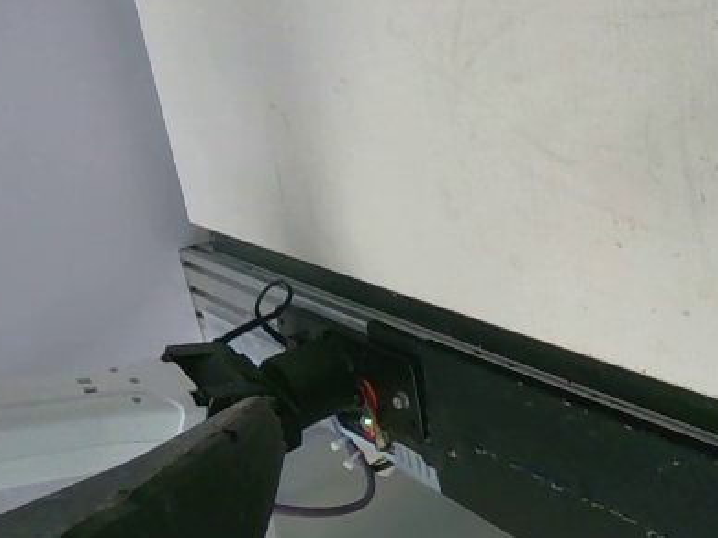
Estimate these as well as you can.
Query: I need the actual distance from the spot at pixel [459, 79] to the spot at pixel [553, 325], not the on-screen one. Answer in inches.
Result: about 5.9 inches
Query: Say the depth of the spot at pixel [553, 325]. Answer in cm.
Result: about 44.7 centimetres
